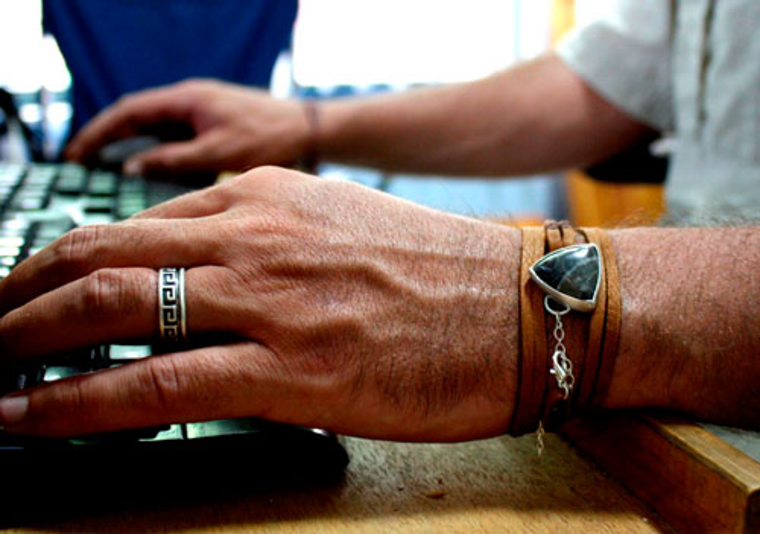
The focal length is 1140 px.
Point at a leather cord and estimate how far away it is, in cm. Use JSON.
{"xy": [531, 340], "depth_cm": 33.3}
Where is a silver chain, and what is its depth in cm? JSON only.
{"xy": [558, 362], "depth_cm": 33.1}
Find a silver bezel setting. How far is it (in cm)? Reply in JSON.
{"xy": [563, 295], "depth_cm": 33.3}
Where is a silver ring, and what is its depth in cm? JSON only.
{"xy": [172, 305], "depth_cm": 32.3}
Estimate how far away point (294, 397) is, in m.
0.32
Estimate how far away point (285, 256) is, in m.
0.34
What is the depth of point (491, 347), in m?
0.34
